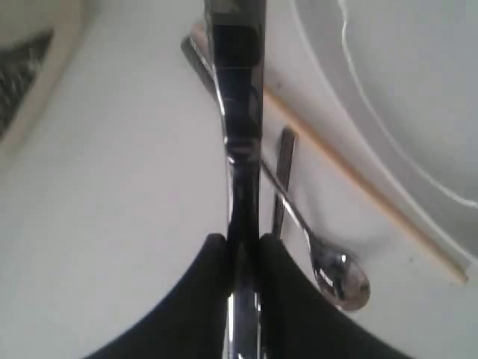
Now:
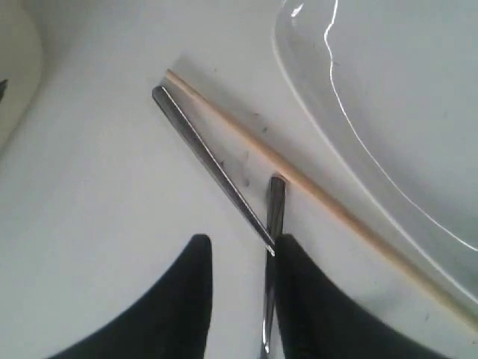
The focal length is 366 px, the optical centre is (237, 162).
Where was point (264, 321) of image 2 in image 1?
hidden
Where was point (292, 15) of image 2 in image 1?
out of view
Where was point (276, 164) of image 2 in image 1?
[288, 118]
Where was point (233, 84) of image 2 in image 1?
hidden
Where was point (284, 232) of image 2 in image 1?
[291, 181]
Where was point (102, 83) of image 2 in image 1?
[136, 35]
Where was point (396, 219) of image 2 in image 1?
[393, 172]
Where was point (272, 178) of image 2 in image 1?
[284, 130]
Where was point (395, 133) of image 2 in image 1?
[400, 95]
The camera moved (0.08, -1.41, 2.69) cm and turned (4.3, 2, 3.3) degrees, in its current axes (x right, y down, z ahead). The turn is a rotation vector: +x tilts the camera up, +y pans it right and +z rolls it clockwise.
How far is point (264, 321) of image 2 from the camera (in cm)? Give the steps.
In image 1: hidden, so can't triangulate
Depth ~ 20.9 cm
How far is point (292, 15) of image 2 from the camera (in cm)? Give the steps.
In image 1: out of view, so can't triangulate
Depth ~ 23.3 cm
